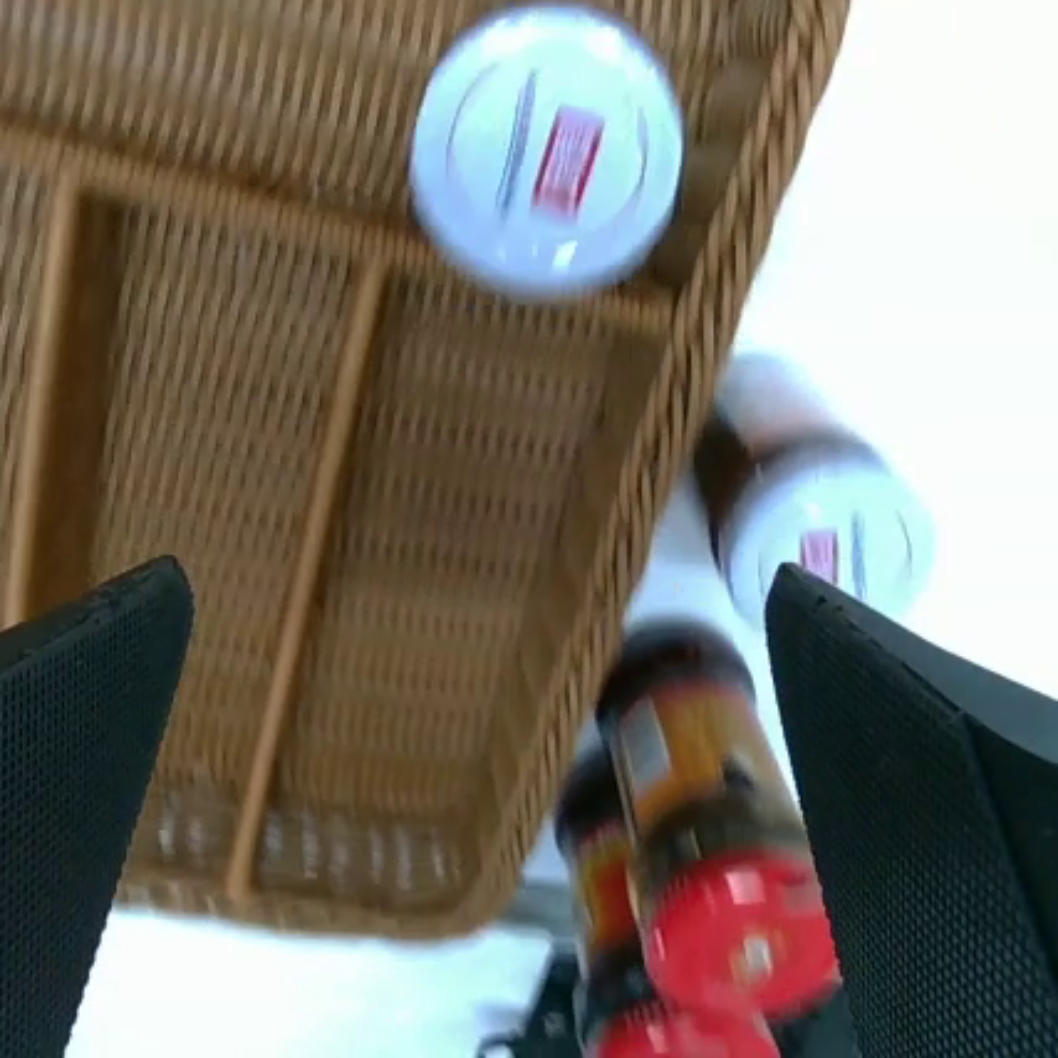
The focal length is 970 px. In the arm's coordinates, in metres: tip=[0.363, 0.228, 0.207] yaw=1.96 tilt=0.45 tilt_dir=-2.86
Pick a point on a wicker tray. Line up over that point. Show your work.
Wicker tray: pixel (87, 301)
Spot straight below the gripper: (468, 282)
Gap right in the picture ≈ -0.114 m
Gap up in the picture ≈ 0.002 m
Picture right, in the arm's axes = (cos(yaw), sin(yaw)) = (cos(1.96), sin(1.96)) = (-0.379, 0.925)
Picture up, in the arm's axes = (-sin(yaw), cos(yaw)) = (-0.925, -0.379)
Move = gap right · picture right + gap up · picture up = -0.114 · (-0.379, 0.925) + 0.002 · (-0.925, -0.379) = (0.041, -0.106) m
Goal = tip + move = (0.363, 0.228) + (0.041, -0.106) = (0.404, 0.122) m
Distance to move = √(0.041² + (-0.106)²) = 0.114 m
Already lined up (within 0.02 m)? 0.114 ≥ 0.02, so no
